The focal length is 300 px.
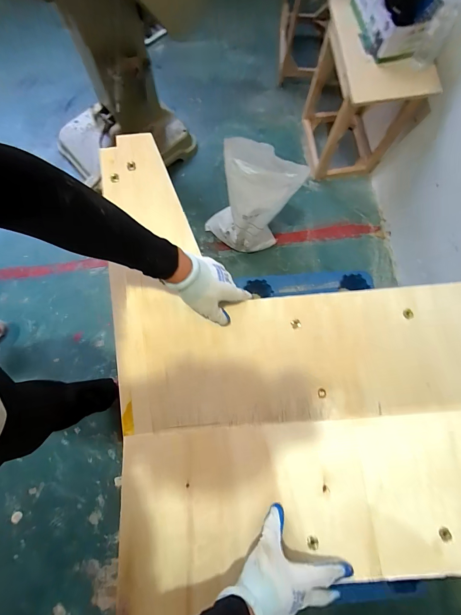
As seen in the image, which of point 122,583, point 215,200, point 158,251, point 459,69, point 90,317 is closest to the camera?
point 158,251

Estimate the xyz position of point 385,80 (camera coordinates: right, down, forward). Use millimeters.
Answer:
(545, -798, 1052)

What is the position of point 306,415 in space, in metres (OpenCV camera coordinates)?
(0.132, 0.189, 0.524)

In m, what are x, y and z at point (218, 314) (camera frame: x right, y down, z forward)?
(-0.021, 0.012, 0.499)

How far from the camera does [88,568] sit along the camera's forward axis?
113.2 cm

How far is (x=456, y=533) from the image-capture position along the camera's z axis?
0.457 m

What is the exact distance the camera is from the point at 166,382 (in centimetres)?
53.0

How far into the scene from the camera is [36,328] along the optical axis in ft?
4.239

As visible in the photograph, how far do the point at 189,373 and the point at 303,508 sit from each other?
283 mm

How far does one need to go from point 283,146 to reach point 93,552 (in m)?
2.035

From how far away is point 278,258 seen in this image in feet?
4.717

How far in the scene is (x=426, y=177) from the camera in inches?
52.82

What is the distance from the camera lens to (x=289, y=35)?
155.8 centimetres

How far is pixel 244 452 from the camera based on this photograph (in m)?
0.507

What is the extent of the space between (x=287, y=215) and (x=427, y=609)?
68.63 inches

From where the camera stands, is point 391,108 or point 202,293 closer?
point 202,293

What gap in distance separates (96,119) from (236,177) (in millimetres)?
804

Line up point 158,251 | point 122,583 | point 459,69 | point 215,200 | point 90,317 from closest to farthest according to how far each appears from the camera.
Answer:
point 158,251 → point 122,583 → point 459,69 → point 90,317 → point 215,200

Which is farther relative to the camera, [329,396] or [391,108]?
[391,108]

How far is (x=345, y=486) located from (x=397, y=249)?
127.3cm

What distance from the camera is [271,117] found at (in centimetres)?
156.2

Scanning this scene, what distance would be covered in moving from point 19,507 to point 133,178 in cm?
136.6

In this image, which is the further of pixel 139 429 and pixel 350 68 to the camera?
pixel 350 68
